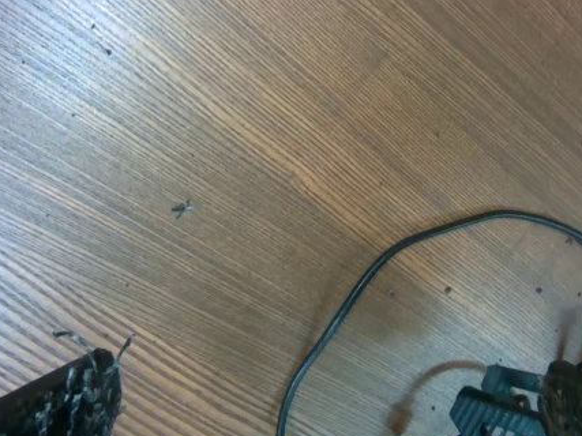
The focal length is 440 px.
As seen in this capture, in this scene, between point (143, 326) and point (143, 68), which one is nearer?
point (143, 68)

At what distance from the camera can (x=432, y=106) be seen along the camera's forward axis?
0.280 m

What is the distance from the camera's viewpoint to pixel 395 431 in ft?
1.025

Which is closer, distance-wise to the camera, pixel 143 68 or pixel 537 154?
pixel 143 68

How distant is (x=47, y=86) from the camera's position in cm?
24.2

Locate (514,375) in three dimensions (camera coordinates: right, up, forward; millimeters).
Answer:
(130, -91, 243)

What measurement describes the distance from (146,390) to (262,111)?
0.596ft

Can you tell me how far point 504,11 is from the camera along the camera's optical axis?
0.279 meters

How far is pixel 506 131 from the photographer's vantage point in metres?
0.292

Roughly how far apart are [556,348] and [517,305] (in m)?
0.057

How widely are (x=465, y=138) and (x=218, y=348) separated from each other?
21.1 cm

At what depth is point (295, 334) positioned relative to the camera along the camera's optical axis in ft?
0.942

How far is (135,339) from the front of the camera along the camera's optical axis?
0.270 meters

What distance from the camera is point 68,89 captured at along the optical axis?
0.799 feet

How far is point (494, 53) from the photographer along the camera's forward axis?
11.12 inches

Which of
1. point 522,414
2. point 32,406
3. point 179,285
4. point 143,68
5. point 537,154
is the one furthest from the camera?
point 537,154

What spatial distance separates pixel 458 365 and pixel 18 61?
330mm

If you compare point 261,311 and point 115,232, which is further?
point 261,311

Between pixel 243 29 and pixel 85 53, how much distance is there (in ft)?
0.275

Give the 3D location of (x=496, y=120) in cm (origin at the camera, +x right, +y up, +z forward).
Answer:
(14.1, 6.7, 29.0)

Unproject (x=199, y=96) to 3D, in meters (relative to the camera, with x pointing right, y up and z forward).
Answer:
(-0.051, 0.069, 0.255)

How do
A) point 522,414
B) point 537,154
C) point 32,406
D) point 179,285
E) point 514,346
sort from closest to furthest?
point 32,406
point 522,414
point 179,285
point 537,154
point 514,346

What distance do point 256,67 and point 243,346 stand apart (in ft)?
0.557
